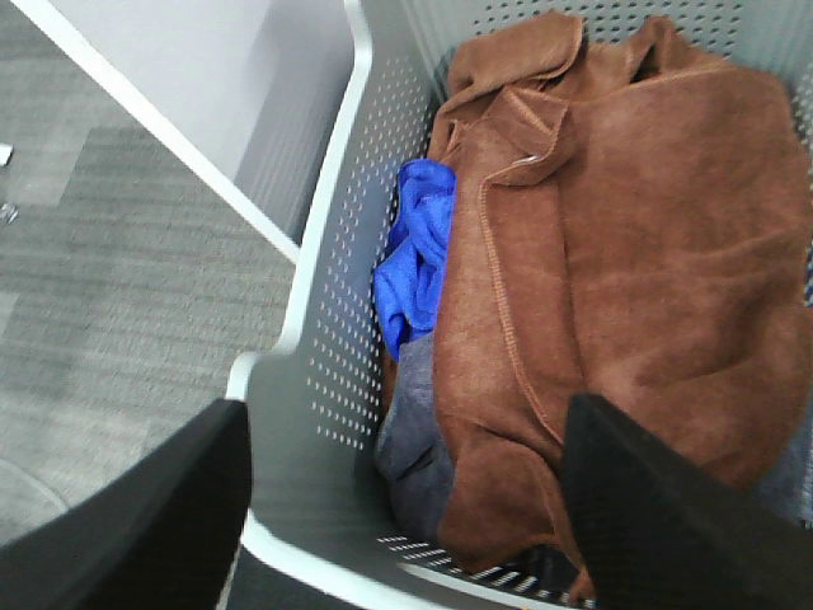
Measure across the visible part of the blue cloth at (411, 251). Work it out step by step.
Actual span ≈ 14.1 cm
Endpoints: (394, 358), (427, 160)
Span in the image = √((427 − 394)² + (358 − 160)²) = 201 px
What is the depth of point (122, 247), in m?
1.505
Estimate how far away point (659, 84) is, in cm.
39.9
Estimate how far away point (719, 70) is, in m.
0.384
